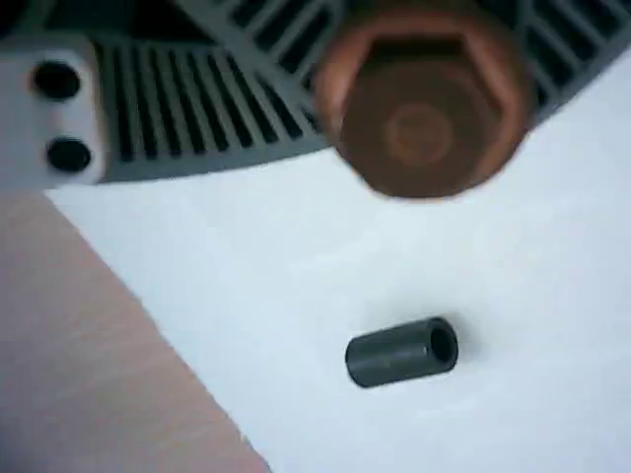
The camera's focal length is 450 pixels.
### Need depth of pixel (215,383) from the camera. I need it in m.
Pixel (215,383) appears at a camera distance of 0.210 metres.

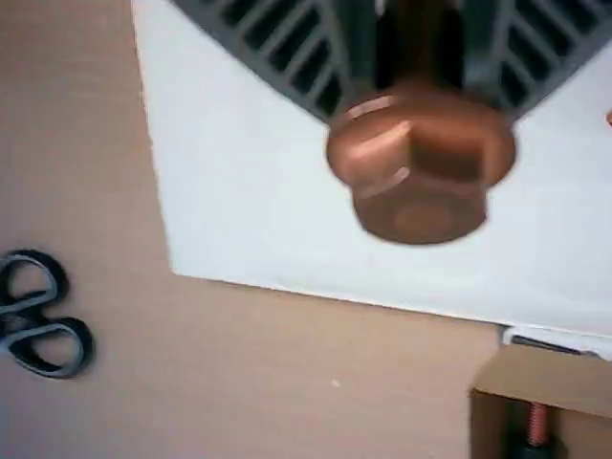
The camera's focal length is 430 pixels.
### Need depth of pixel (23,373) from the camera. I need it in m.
Pixel (23,373) appears at a camera distance of 0.291 metres.

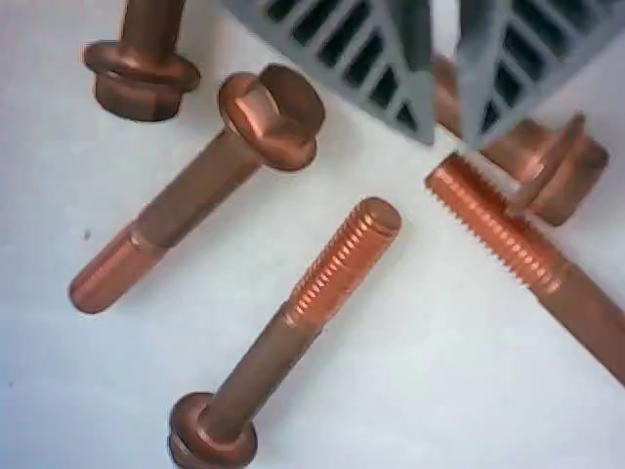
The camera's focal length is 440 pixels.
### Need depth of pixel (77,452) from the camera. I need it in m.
Pixel (77,452) appears at a camera distance of 0.131 metres.

